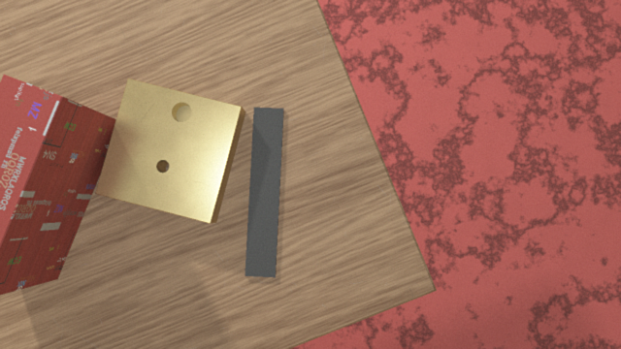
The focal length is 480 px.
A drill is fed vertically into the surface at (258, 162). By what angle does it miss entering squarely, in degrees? 0°
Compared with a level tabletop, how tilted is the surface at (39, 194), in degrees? 90°
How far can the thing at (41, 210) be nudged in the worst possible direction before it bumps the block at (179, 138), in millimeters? 5 mm
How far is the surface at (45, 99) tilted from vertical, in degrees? 90°
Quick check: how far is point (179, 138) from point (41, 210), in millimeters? 115 mm
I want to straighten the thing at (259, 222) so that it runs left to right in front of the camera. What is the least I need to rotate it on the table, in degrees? 87°
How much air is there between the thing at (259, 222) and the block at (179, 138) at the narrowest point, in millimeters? 7 mm
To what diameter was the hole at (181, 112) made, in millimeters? 17 mm
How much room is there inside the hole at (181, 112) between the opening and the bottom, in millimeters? 13 mm
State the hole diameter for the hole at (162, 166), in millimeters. 11 mm
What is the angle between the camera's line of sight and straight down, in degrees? 4°
